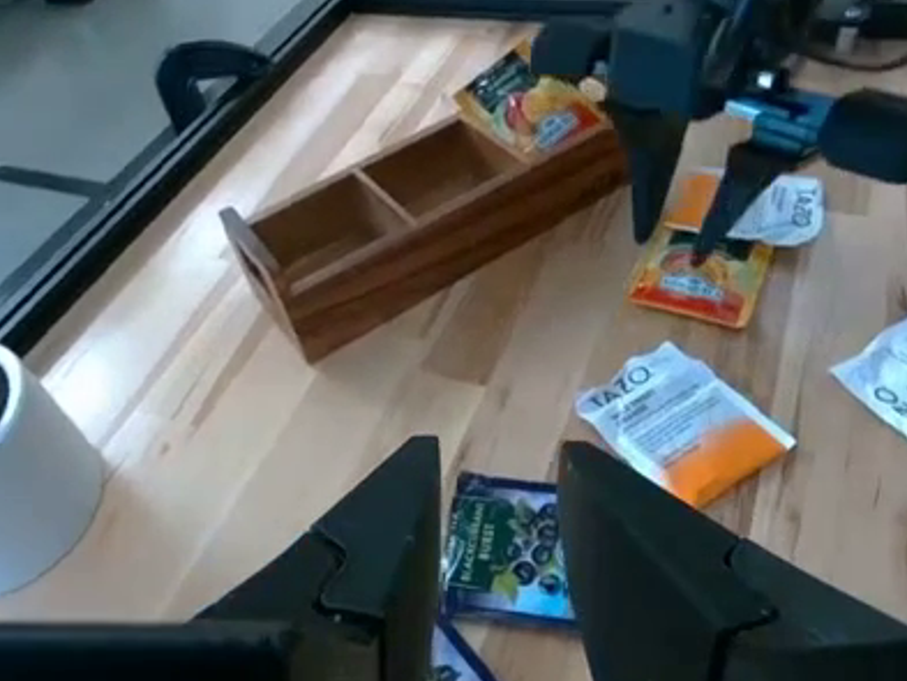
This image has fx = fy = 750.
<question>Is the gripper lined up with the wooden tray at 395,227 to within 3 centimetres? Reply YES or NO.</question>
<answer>NO</answer>
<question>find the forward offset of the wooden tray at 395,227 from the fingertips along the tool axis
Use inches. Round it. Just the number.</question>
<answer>12</answer>
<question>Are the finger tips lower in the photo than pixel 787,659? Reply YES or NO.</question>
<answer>NO</answer>
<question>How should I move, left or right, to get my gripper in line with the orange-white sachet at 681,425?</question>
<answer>right</answer>
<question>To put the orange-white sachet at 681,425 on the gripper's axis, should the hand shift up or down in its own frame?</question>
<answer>down</answer>
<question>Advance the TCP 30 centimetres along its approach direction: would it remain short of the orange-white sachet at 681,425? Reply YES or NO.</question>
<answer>NO</answer>
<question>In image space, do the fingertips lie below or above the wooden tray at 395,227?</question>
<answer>below</answer>
